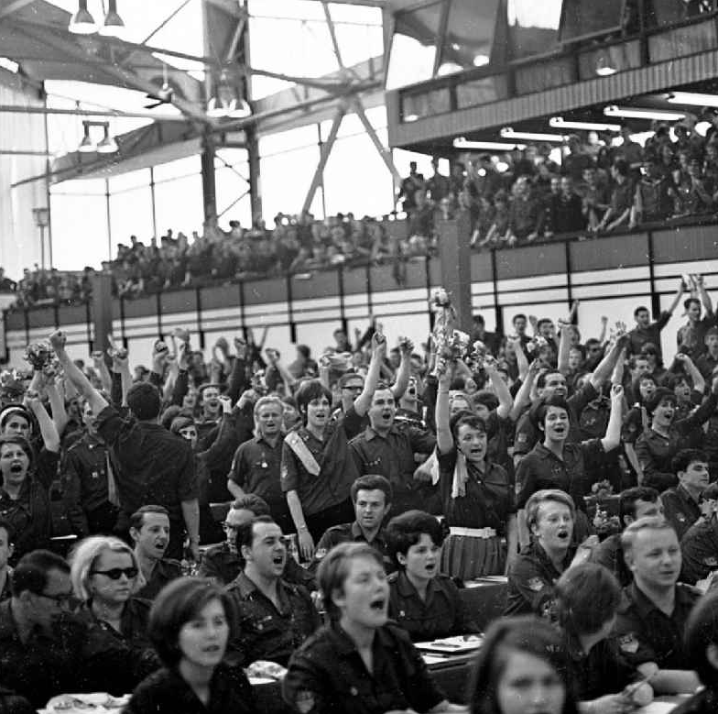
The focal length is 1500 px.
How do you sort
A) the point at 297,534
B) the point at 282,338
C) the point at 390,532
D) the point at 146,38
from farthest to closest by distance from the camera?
the point at 146,38 > the point at 282,338 > the point at 297,534 > the point at 390,532

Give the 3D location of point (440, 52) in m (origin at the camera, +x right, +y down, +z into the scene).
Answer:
(1.43, -5.35, 26.31)

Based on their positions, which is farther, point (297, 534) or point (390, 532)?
point (297, 534)

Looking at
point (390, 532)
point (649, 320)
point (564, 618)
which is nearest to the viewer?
point (564, 618)

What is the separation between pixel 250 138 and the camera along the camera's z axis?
38031 mm

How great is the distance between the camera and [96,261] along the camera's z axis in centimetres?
4219

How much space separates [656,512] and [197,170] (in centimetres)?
3278

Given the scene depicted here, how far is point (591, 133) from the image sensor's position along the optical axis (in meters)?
24.8

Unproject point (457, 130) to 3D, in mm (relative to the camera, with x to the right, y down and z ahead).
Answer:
(1632, -3749, 24777)

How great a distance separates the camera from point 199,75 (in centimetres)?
3856

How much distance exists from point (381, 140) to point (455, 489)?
24833 millimetres

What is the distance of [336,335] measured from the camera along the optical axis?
72.5 feet

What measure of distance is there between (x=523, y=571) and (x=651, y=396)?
5.63 m

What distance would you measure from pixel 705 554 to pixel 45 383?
16.1 ft

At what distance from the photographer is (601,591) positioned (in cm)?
547

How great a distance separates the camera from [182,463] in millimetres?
9619

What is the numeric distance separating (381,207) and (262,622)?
1076 inches

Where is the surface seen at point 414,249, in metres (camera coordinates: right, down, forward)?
(0.91, -1.76, 24.51)

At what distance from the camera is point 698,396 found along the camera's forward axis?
44.6 ft

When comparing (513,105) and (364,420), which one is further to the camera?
(513,105)

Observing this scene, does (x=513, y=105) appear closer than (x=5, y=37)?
Yes

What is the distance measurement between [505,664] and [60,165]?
129 feet

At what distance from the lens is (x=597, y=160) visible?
21.1m
